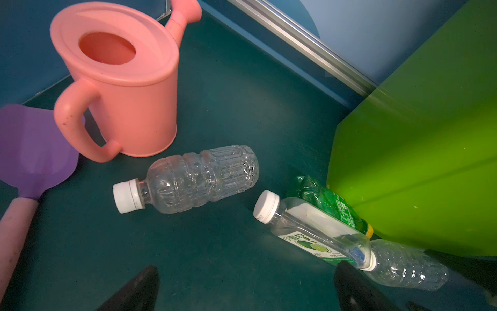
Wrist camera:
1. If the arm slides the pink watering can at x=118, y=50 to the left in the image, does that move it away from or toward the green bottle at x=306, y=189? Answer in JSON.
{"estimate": "away from"}
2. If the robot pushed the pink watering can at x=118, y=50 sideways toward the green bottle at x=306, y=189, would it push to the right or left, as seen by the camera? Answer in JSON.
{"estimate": "right"}
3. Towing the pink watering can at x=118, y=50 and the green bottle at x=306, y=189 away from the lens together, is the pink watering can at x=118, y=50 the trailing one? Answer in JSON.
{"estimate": "yes"}
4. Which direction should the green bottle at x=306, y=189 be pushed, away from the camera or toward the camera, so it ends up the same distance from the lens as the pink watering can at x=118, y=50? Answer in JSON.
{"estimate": "toward the camera"}
